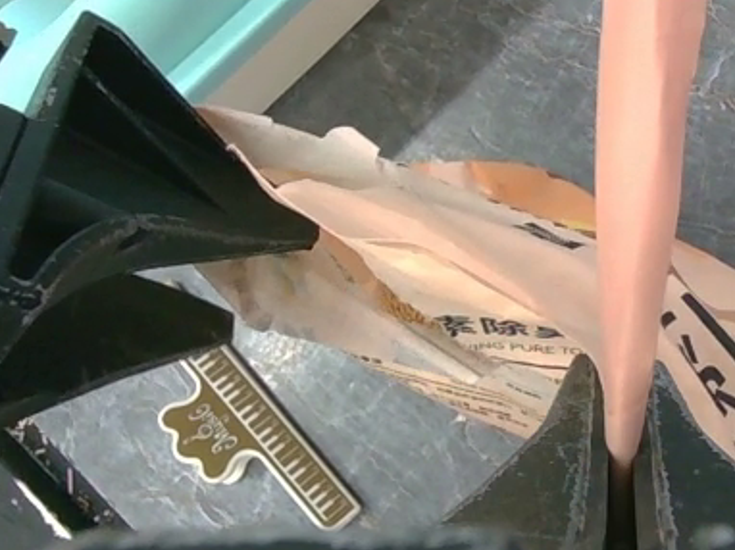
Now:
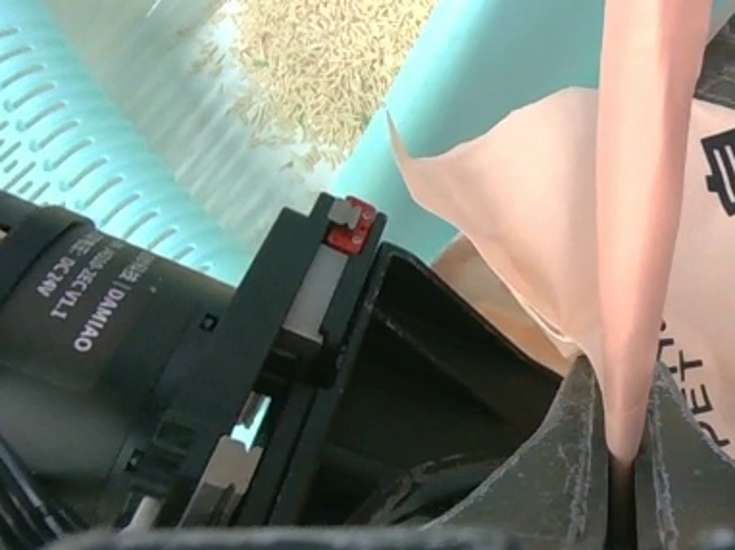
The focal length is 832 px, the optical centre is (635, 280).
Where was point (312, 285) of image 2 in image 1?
moved
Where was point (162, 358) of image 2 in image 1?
moved
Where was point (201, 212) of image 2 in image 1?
out of view
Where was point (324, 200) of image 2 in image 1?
moved
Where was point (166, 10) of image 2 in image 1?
out of view
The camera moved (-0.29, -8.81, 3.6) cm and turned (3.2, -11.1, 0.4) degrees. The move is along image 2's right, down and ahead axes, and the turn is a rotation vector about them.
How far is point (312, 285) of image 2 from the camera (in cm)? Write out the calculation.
Match in image 1: it moved, so can't triangulate
Estimated depth ≈ 17.3 cm
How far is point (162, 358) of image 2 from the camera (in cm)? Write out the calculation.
Match in image 1: it moved, so can't triangulate
Estimated depth ≈ 15.4 cm
